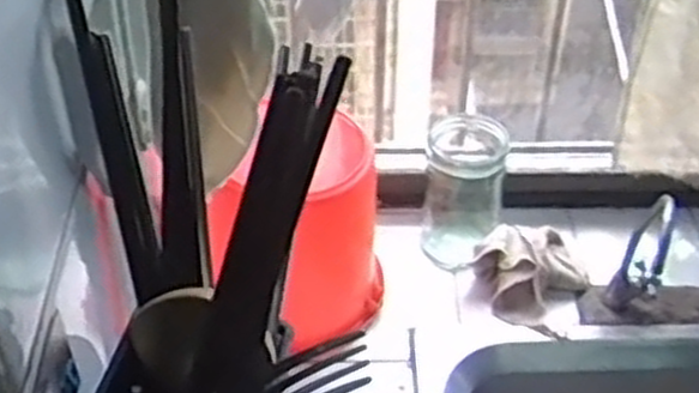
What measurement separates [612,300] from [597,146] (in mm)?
207

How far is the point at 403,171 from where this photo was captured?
3.514 ft

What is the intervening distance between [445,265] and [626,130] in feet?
0.848

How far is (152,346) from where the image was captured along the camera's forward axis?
0.316m

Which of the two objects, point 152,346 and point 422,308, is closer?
point 152,346

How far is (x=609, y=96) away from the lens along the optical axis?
3.323ft

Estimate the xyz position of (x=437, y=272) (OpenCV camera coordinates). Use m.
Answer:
(0.097, 0.084, 1.036)

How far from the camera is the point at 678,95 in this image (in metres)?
1.006

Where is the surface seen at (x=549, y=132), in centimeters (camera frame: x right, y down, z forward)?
(23.2, -7.4, 108.9)

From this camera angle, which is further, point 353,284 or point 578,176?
point 578,176

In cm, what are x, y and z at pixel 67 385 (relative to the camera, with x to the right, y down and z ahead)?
(-10.0, 6.7, 33.3)

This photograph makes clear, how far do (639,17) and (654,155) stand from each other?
21.1 cm

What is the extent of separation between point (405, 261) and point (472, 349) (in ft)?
0.435

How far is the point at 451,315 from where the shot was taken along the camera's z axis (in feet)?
3.286

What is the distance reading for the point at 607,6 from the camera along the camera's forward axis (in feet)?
3.066

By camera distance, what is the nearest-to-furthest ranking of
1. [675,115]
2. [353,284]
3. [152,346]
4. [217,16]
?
1. [152,346]
2. [217,16]
3. [353,284]
4. [675,115]

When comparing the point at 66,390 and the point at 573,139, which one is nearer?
the point at 66,390

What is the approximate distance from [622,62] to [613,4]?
72 millimetres

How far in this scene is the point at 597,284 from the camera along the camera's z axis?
1.030 metres

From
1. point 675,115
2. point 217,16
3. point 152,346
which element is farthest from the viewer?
point 675,115

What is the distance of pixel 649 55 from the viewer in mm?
967

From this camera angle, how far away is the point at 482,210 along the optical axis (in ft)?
3.497

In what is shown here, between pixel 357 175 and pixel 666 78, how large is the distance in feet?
1.157
